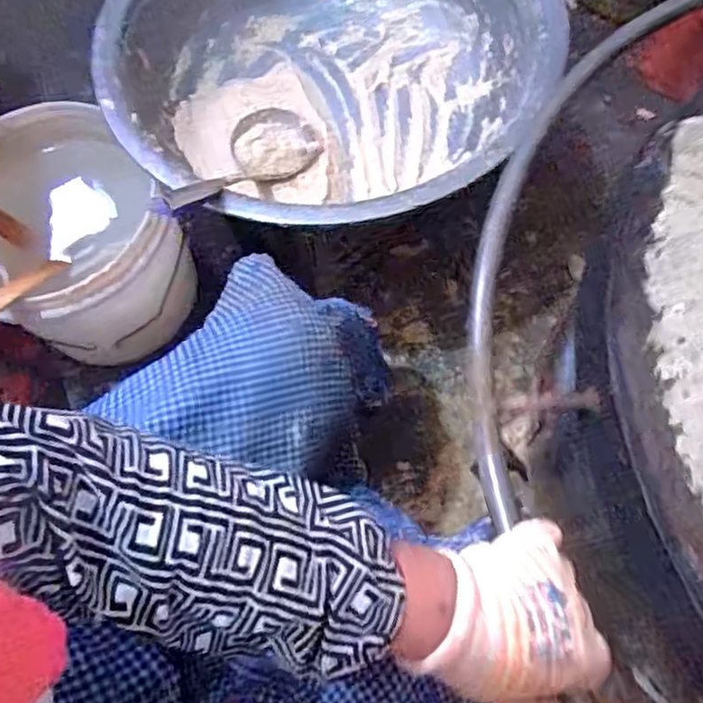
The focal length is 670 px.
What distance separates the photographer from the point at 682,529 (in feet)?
1.366

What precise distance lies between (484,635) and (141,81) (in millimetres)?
703

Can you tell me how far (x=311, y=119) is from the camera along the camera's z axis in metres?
0.831

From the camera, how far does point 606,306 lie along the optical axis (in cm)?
45.9

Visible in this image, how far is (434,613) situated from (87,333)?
20.40 inches

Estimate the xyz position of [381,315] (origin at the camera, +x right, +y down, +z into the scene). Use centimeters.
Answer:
(4.3, -6.1, 99.8)

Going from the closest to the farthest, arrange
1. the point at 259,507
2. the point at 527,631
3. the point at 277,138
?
1. the point at 259,507
2. the point at 527,631
3. the point at 277,138

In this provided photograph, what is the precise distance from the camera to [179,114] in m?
0.833

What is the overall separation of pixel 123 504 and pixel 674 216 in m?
0.406

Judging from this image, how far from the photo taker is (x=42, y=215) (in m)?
0.816

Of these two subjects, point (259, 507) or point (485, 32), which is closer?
point (259, 507)

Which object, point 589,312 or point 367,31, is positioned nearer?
point 589,312

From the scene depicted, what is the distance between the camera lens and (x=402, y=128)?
847 millimetres

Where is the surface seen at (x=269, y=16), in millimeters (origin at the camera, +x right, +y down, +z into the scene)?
(-117, -479, 898)

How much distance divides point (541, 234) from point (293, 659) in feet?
1.066

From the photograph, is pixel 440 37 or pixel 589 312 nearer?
pixel 589 312

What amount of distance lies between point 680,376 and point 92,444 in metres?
0.353

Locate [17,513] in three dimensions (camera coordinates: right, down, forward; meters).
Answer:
(-0.137, 0.064, 0.279)

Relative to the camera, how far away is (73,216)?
2.687 ft

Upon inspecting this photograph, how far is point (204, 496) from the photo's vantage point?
33.7 centimetres

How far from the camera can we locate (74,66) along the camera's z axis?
135.4cm

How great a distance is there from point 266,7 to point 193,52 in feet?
0.415

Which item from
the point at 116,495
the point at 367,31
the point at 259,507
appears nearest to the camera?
the point at 116,495
